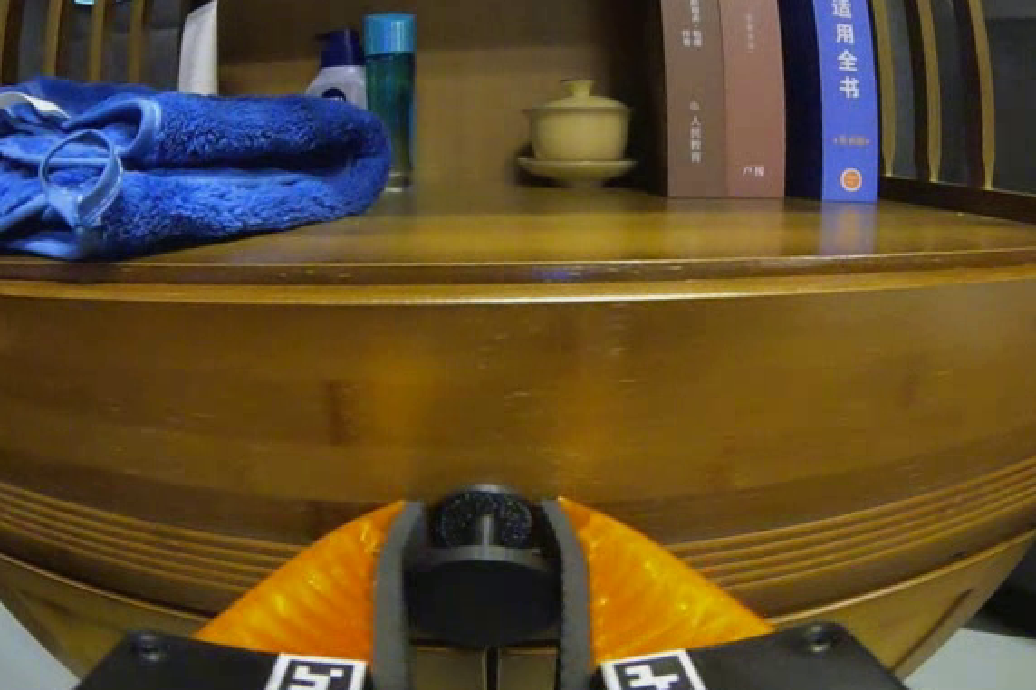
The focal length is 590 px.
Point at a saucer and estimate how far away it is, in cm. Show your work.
Location: (575, 172)
Opposite edges: (523, 170), (625, 173)
Span in the image = √((625 - 523)² + (173 - 170)²) = 102 px
Physical span ≈ 6.8 cm
Distance from the camera = focal length · physical span / span in the image = 590 · 6.8 / 102 = 39.3 cm
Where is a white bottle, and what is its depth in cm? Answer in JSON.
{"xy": [341, 82], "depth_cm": 40.5}
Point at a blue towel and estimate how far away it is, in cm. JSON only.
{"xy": [116, 191], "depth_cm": 13.6}
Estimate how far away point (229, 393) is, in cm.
13.6
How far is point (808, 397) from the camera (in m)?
0.135
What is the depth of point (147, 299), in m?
0.133
